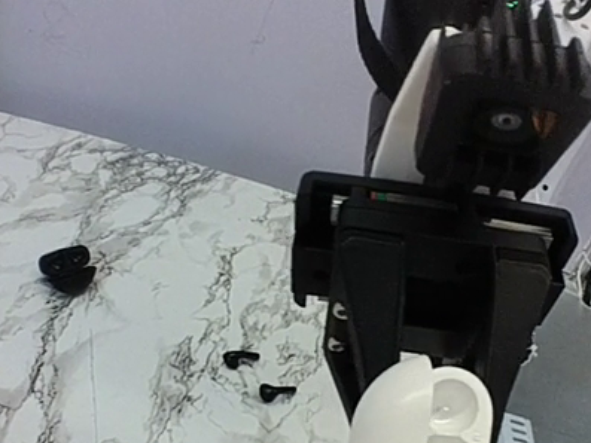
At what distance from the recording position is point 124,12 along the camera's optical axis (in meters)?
0.64

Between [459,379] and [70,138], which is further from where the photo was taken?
[70,138]

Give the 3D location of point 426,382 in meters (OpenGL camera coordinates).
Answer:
(0.029, -0.035, -0.103)

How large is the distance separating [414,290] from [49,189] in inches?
19.52

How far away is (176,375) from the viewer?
0.38 metres

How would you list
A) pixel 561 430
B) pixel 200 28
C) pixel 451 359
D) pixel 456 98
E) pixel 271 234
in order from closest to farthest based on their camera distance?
1. pixel 456 98
2. pixel 451 359
3. pixel 561 430
4. pixel 271 234
5. pixel 200 28

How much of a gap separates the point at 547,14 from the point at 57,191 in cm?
55.8

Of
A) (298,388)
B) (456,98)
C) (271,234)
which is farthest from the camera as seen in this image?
(271,234)

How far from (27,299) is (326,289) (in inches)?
12.82

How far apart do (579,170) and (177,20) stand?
23.24 inches

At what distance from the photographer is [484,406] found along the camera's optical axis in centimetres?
11.5

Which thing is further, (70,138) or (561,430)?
(70,138)

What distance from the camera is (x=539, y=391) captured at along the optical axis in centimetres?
47.6

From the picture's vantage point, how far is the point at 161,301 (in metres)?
0.45

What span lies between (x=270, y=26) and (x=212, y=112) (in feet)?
0.49

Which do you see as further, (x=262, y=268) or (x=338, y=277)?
(x=262, y=268)

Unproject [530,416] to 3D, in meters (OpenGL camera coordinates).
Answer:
(0.240, -0.192, -0.442)

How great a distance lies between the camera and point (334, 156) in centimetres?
69.5

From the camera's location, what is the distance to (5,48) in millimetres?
689

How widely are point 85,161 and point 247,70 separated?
245 millimetres

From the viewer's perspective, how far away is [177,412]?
1.154 ft

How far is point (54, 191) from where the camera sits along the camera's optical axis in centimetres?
54.4

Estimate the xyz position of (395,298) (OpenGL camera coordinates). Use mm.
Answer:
(29, -22, -143)
